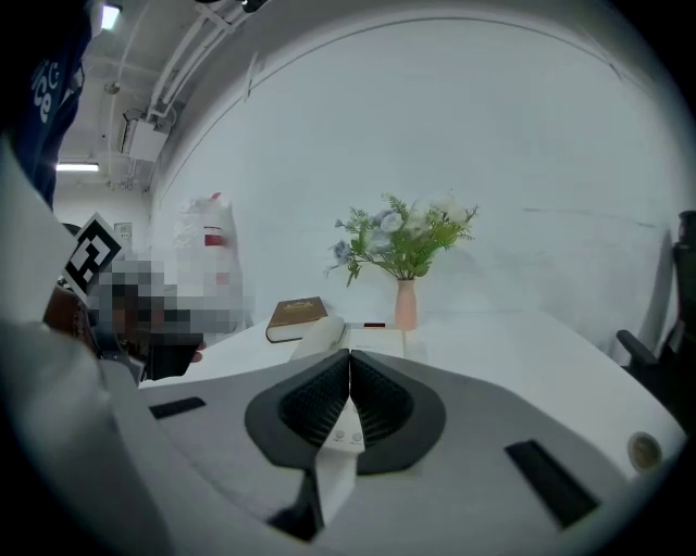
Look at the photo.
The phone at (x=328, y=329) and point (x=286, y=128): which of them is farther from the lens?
point (x=286, y=128)
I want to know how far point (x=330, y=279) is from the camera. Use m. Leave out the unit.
0.602
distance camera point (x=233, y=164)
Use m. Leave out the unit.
0.771
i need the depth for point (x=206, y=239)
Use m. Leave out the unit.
0.681
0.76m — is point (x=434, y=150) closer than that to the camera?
Yes
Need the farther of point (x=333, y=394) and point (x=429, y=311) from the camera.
point (x=429, y=311)
